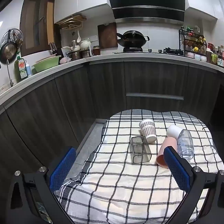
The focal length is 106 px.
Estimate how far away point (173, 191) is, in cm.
24.8
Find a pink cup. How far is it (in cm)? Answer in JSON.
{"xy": [168, 143], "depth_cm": 35.3}
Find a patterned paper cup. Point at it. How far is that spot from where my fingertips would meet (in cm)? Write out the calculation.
Where the fingertips would meet: at (119, 144), depth ≈ 13.1 cm
Patterned paper cup: at (147, 130), depth ≈ 43.2 cm
Forward = object depth - fingertip depth = 43.2 - 13.1 = 30.1 cm
Right of the fingertips ≈ 11.9 cm
Down from the fingertips ≈ 2.2 cm
Distance = √(forward² + right² + down²) = √(30.1² + 11.9² + 2.2²) = 32.4 cm
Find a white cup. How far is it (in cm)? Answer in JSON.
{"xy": [172, 131], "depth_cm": 41.0}
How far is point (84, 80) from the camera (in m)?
0.95
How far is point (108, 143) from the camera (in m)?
0.46
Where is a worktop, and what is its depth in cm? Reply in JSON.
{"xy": [138, 55], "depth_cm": 77.5}
